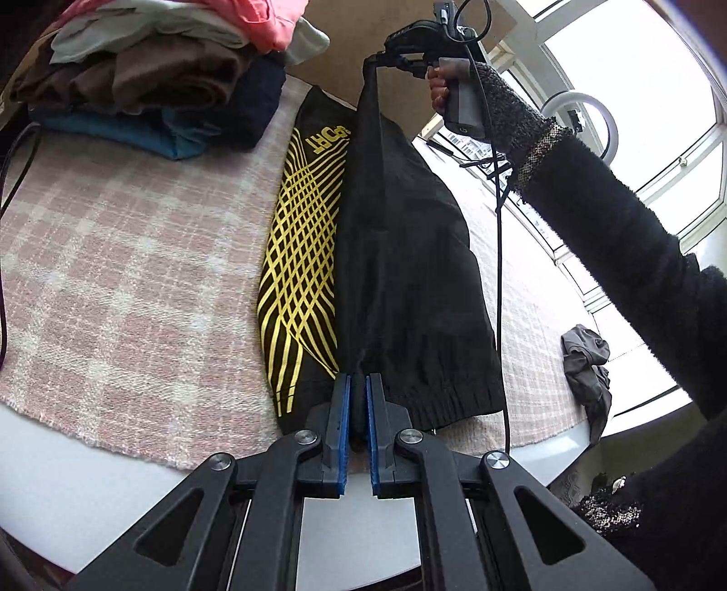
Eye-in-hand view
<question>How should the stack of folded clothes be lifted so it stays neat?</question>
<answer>Support it from underneath, keeping it level.</answer>
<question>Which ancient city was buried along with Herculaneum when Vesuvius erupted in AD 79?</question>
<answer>Pompeii</answer>
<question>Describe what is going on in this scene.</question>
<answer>A garment is being handled on a table covered with a checked cloth, with a gripper at the bottom of the view and another hand-held device at the top. A stack of folded clothes sits to the left, and bright windows are on the right.</answer>
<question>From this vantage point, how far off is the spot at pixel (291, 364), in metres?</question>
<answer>0.139 meters</answer>
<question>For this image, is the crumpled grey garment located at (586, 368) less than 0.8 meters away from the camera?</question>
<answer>Yes</answer>
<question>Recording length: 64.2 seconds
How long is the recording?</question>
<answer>64.2 seconds</answer>
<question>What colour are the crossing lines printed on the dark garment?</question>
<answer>The crossing lines are yellow.</answer>
